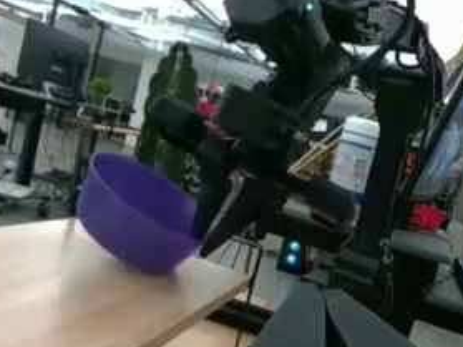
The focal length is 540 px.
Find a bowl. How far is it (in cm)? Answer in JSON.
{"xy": [150, 244], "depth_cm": 43.6}
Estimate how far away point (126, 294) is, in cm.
38.0
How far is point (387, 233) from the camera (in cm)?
73.5
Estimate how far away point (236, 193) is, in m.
0.429
